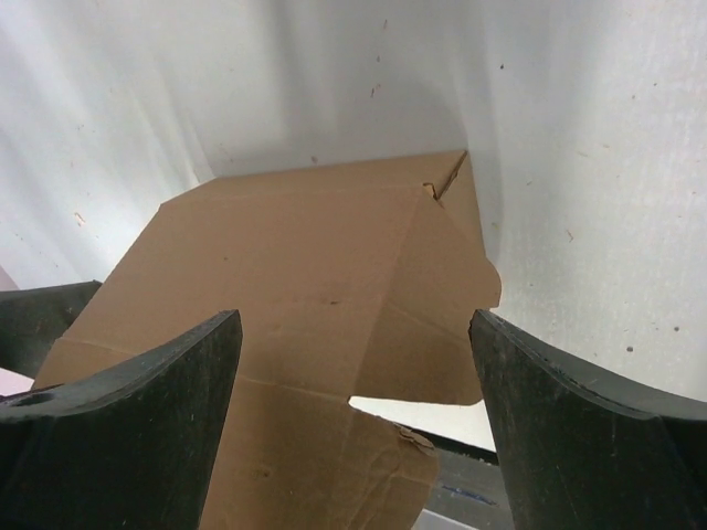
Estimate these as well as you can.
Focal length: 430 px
| left/right shift for the cardboard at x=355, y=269 | right by 0.002 meters |
| TCP approach distance the cardboard | 0.014 meters |
